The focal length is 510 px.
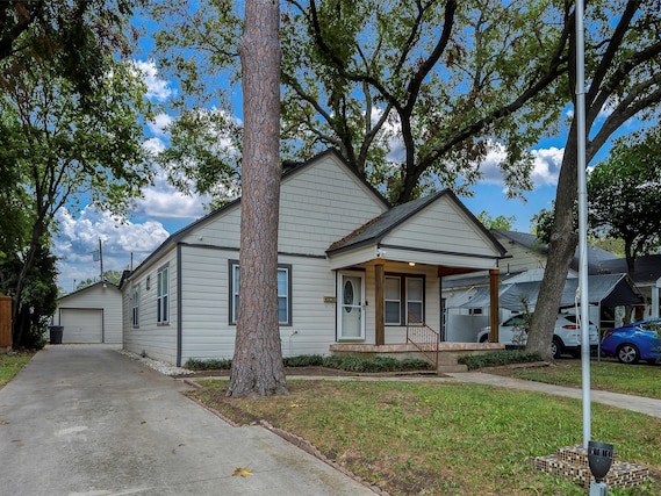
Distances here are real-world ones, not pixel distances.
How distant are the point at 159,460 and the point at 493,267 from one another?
11.3 metres

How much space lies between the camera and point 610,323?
21.0 m

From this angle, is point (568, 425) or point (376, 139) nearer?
point (568, 425)

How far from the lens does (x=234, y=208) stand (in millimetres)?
12509

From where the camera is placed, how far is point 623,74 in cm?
1384

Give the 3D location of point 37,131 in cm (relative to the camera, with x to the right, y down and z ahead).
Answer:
(-1030, -409, 1750)

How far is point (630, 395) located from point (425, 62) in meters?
12.7

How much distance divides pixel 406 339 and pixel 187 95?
1179 centimetres

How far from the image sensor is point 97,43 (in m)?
13.4

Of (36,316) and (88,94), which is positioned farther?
(36,316)

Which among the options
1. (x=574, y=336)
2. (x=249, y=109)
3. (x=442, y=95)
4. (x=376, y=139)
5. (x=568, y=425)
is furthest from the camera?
(x=376, y=139)

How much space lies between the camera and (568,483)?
3.80 m

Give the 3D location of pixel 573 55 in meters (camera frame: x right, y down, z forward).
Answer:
(6.25, -4.97, 13.27)

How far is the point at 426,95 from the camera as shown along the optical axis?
1994 centimetres

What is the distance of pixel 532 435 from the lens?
522 cm

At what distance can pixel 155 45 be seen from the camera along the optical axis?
17458mm

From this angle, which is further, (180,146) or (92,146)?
(180,146)

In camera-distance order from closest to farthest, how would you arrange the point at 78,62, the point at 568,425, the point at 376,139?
1. the point at 568,425
2. the point at 78,62
3. the point at 376,139

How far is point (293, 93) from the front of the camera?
67.5 ft

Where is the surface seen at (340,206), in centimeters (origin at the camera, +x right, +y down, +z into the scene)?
(29, -117, 1420)

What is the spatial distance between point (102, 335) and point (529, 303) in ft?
85.9

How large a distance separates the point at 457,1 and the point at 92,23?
1055cm

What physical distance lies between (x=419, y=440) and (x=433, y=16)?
16.4 m
